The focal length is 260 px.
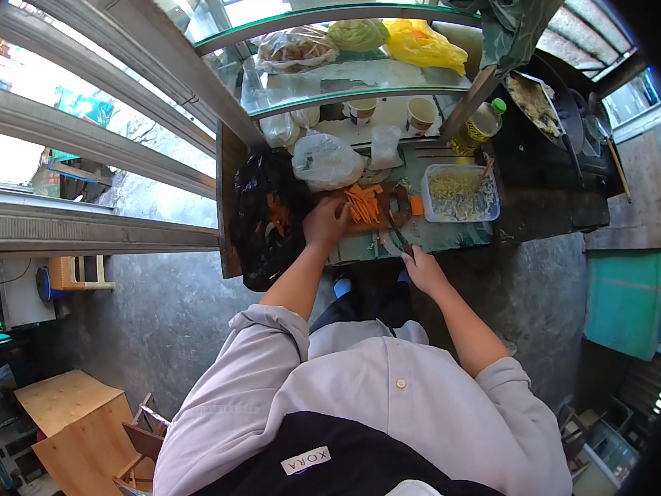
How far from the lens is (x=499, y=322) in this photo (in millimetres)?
1317

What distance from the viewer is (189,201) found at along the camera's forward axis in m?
1.396

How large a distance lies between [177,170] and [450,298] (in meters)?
0.554

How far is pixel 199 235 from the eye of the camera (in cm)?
42.2

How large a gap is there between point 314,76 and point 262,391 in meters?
0.668

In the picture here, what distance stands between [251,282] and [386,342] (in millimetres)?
343

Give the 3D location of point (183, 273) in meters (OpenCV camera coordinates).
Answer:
(-0.932, 0.160, 1.422)

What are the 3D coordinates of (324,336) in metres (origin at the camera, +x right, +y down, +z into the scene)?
(-0.010, 0.171, 0.471)

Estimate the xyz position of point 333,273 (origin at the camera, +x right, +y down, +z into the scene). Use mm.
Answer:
(16, 132, 1345)

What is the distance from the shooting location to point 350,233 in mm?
618

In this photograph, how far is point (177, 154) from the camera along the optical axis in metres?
1.501

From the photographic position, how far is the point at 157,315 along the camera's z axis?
142.3 cm

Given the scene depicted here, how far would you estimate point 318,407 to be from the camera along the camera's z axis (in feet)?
0.676

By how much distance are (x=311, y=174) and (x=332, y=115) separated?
202 mm

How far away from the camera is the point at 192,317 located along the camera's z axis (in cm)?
142.1

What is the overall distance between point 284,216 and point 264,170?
15.6 cm

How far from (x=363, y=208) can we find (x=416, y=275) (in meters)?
0.204

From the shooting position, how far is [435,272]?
0.483m
